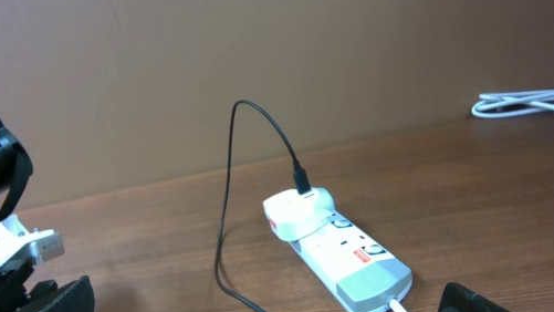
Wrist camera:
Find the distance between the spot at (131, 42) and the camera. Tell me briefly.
Roughly 567 millimeters from the viewpoint.
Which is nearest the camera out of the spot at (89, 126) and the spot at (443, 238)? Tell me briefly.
Should be the spot at (443, 238).
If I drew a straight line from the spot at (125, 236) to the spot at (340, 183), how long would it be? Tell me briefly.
Estimated: 317 millimeters.
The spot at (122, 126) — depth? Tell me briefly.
The spot at (122, 126) sits about 624 millimeters away.
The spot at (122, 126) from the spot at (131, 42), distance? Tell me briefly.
Roughly 146 millimeters.
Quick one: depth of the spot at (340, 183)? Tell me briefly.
Estimated at 513 millimeters.
